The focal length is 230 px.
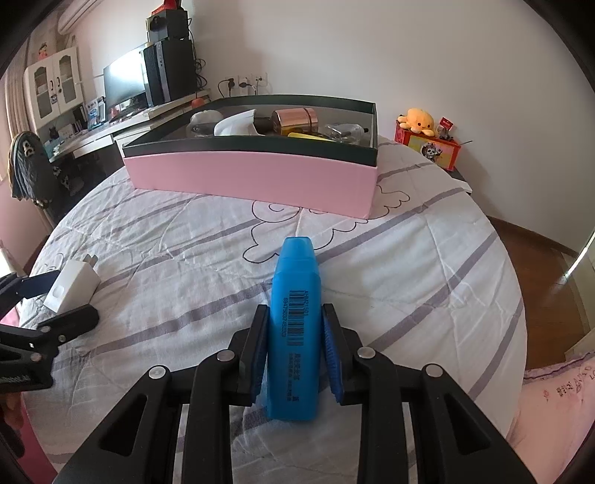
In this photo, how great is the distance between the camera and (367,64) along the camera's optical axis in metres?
0.823

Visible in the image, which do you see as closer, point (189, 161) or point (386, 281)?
point (386, 281)

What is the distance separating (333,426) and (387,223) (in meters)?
0.146

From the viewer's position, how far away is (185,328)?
114 millimetres

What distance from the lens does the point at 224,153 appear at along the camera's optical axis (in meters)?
0.169

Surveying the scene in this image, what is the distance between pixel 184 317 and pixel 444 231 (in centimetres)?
20.2

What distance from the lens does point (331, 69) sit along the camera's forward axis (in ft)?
2.918

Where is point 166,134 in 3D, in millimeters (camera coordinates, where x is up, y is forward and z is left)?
(171, 255, 179)

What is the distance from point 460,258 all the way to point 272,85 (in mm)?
1304

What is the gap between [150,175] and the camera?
0.212 meters

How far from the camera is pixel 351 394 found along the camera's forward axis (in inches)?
2.44

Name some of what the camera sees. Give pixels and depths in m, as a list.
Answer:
- pink box (252, 175): 0.178 m
- copper-coloured cylinder (295, 118): 0.255 m
- blue highlighter (295, 316): 0.101 m

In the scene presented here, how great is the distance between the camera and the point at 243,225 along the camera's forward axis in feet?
0.565

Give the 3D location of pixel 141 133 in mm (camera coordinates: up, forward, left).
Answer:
(555, 771, 693)

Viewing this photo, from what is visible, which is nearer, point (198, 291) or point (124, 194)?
point (198, 291)

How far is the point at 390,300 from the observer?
121mm

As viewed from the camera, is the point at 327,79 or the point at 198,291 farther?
the point at 327,79

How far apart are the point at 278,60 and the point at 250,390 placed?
1366mm
